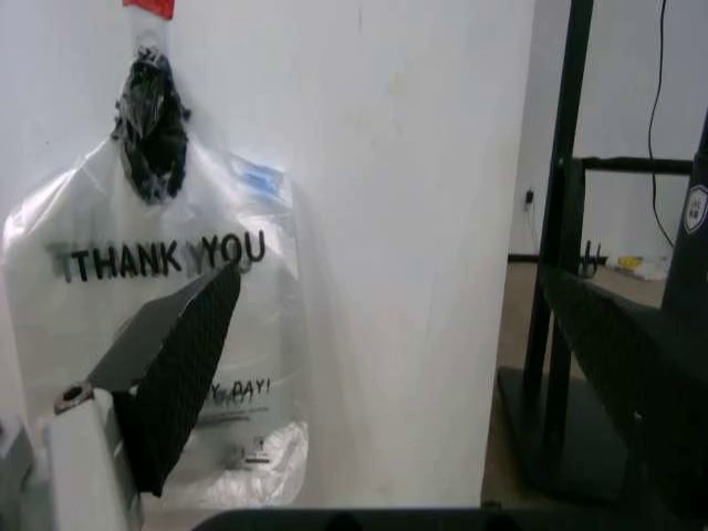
Q1. What's the distance from my viewpoint to the spot at pixel (x=176, y=197)?
A1. about 43.9 cm

Q2. Is the spot at pixel (x=342, y=131) or is the spot at pixel (x=651, y=66) the farther one from the camera?
A2. the spot at pixel (x=651, y=66)

Q3. Depth estimate for the spot at pixel (x=561, y=479), please.
A3. about 78.0 cm

Q4. Relative to the camera, is the spot at pixel (x=351, y=217) nearer than the spot at pixel (x=604, y=240)?
A4. yes

Q5. Give me the depth of the spot at pixel (x=254, y=363).
A5. about 46.7 cm

Q6. What's the length of the vector from the spot at pixel (x=561, y=479) to the spot at pixel (x=254, y=363)?
A6. about 71.2 cm

